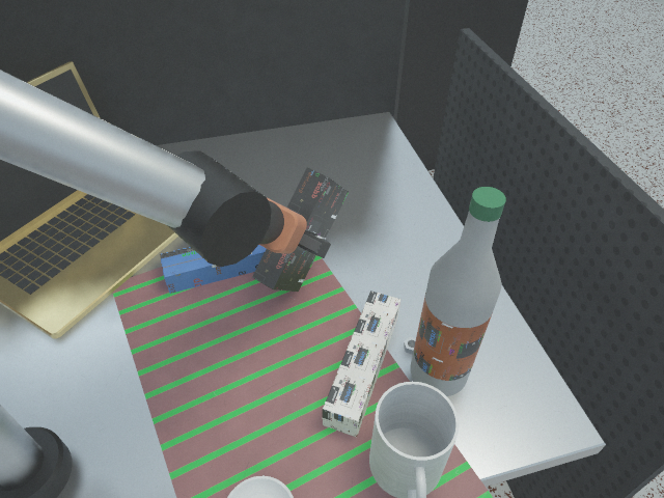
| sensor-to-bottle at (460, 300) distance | 53.0 centimetres |
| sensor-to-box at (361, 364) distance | 64.7 centimetres |
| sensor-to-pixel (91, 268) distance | 79.9 centimetres |
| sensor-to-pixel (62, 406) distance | 65.3 centimetres |
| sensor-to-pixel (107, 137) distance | 36.1 centimetres |
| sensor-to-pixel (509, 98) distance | 93.9 centimetres |
